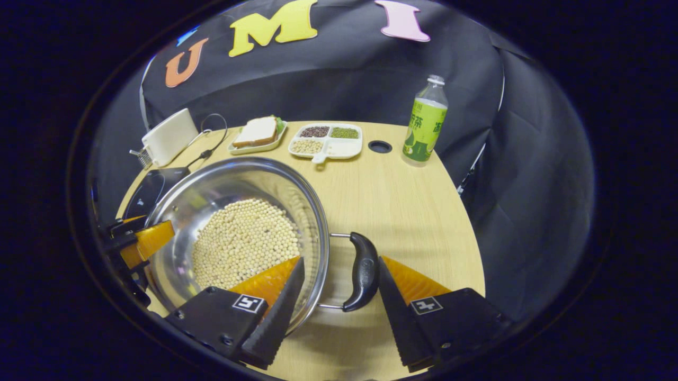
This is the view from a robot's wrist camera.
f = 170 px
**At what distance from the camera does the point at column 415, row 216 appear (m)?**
0.246 m

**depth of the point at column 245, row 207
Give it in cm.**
23.3 cm

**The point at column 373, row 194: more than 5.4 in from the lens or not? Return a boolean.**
true

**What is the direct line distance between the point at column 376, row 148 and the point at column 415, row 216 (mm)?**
212 mm

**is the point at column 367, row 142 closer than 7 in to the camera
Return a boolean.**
false

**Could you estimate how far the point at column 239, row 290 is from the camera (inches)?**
3.0 in

